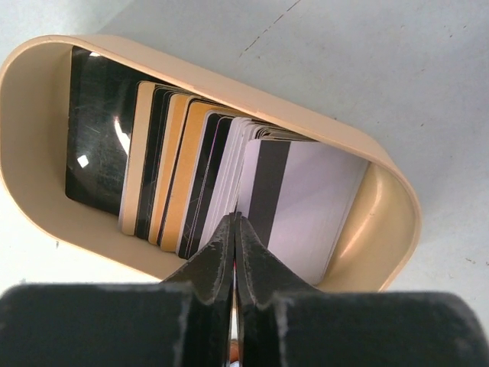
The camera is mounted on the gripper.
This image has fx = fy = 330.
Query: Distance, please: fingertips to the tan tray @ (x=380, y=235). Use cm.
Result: The fingertips are 7.5 centimetres from the tan tray @ (x=380, y=235).
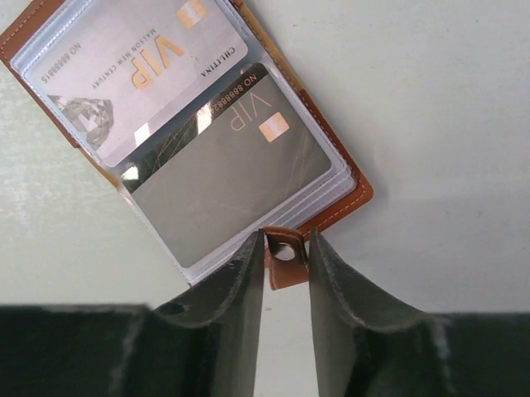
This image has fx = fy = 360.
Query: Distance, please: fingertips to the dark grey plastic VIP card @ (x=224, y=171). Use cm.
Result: The fingertips are 4.1 centimetres from the dark grey plastic VIP card @ (x=224, y=171).
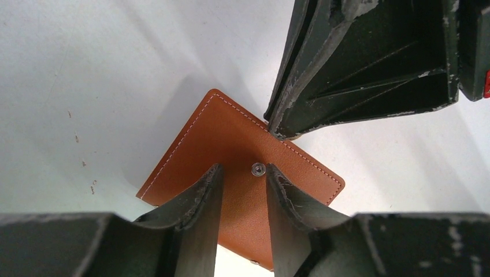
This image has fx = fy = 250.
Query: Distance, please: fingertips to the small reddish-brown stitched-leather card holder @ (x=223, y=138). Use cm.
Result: The fingertips are 2.2 centimetres from the small reddish-brown stitched-leather card holder @ (x=223, y=138).
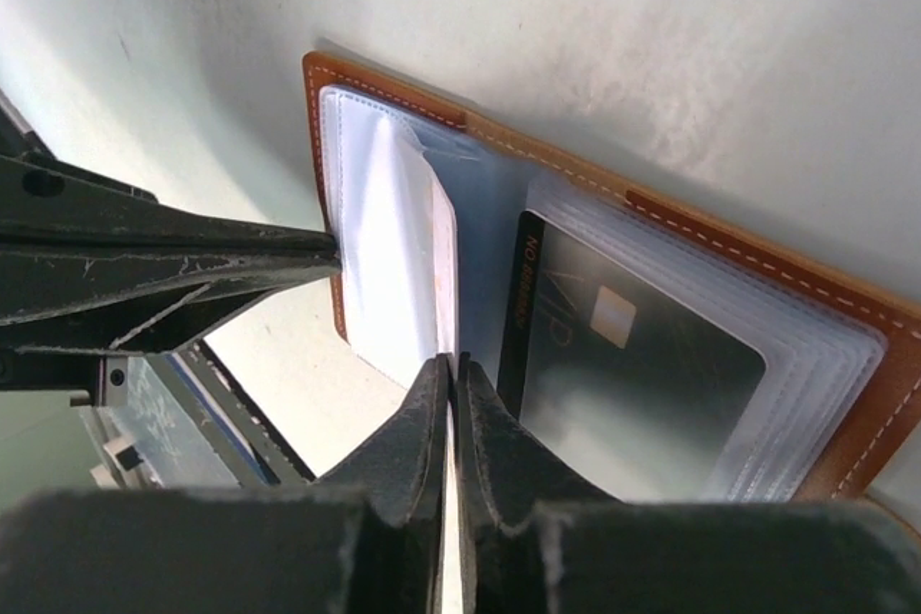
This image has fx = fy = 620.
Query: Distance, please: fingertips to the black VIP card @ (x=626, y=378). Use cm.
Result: The fingertips are 4.1 centimetres from the black VIP card @ (x=626, y=378).
